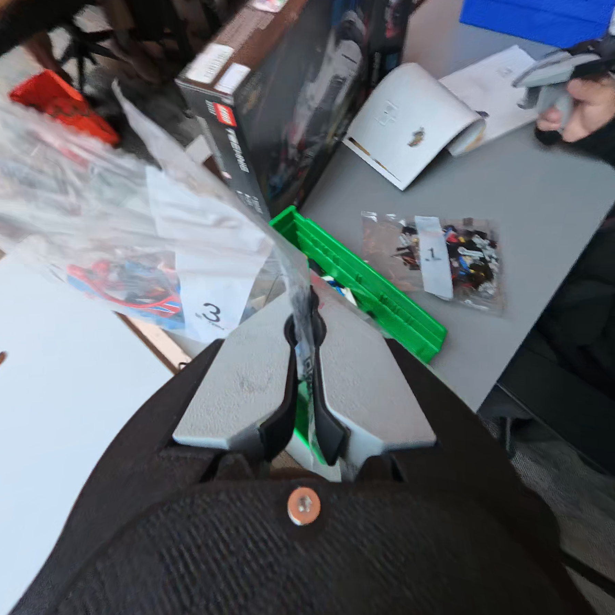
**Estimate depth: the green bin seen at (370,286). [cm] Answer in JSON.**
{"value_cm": 40}

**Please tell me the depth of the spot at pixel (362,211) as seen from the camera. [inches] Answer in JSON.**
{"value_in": 21}

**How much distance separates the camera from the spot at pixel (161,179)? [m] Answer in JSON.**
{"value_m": 0.16}

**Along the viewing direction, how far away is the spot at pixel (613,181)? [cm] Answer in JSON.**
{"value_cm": 48}

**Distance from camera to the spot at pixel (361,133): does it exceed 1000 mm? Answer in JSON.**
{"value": false}

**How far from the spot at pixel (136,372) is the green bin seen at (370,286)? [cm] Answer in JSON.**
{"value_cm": 35}

